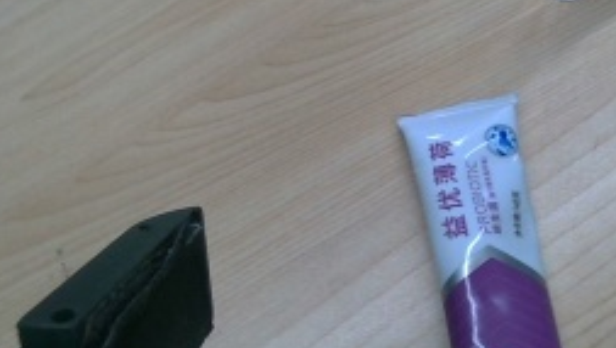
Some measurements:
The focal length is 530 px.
How far from the camera would you say point (417, 327) is?
A) 18 centimeters
B) 35 centimeters
C) 25 centimeters
D) 49 centimeters
A) 18 centimeters
Camera-to-point (122, 276) range?
A) 7 centimeters
B) 15 centimeters
A) 7 centimeters
What depth would a depth sensor at the camera report for point (463, 32)?
A) 22 centimeters
B) 11 centimeters
A) 22 centimeters
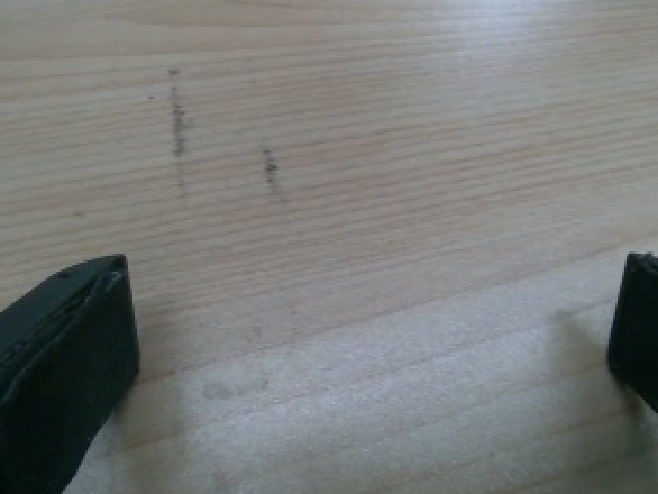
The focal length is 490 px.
How far from the camera would you say point (609, 180) is?
A) 6 centimeters
B) 3 centimeters
C) 12 centimeters
D) 24 centimeters
C) 12 centimeters
Camera-to-point (248, 436) range?
A) 3 centimeters
B) 5 centimeters
C) 9 centimeters
C) 9 centimeters
What depth would a depth sensor at the camera report for point (115, 113)?
A) 6 centimeters
B) 25 centimeters
C) 12 centimeters
C) 12 centimeters
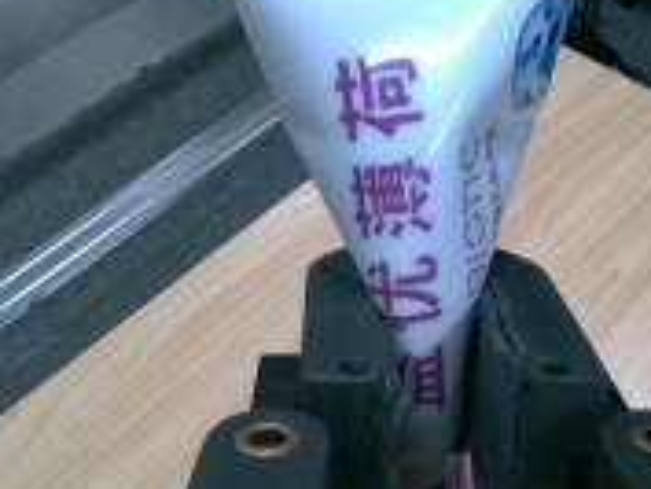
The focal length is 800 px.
How far from the camera would you say point (450, 273) is?
A) 24 centimeters
B) 9 centimeters
C) 5 centimeters
D) 15 centimeters
B) 9 centimeters
Camera-to-point (450, 310) range?
A) 13 centimeters
B) 9 centimeters
B) 9 centimeters
What depth would a depth sensor at the camera report for point (171, 23)?
A) 60 centimeters
B) 258 centimeters
C) 98 centimeters
D) 159 centimeters
D) 159 centimeters
